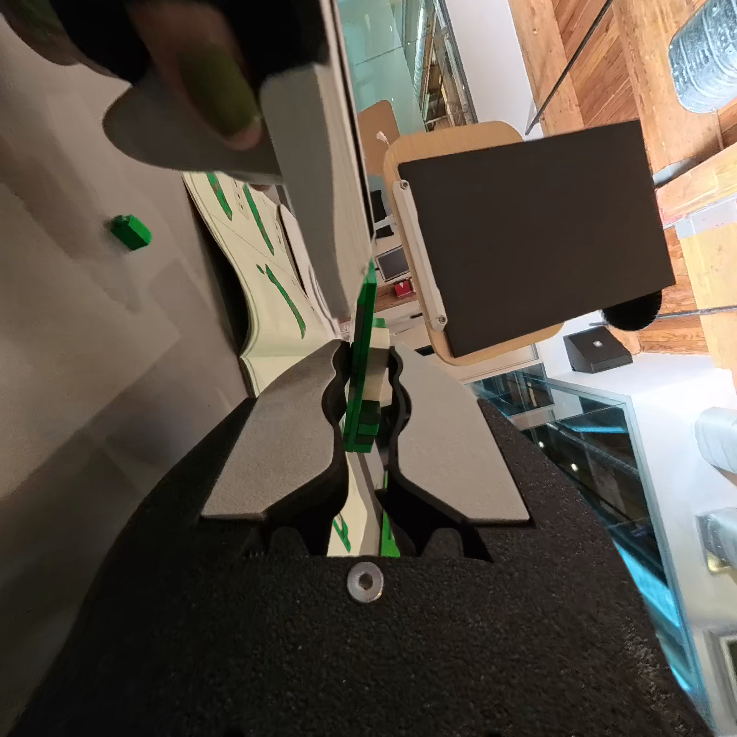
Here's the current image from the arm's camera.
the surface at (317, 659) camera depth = 42 millimetres.
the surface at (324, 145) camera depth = 65 millimetres.
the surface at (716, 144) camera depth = 2256 millimetres.
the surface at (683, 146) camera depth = 2287 millimetres.
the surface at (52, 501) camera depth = 78 millimetres.
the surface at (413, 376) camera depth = 104 millimetres.
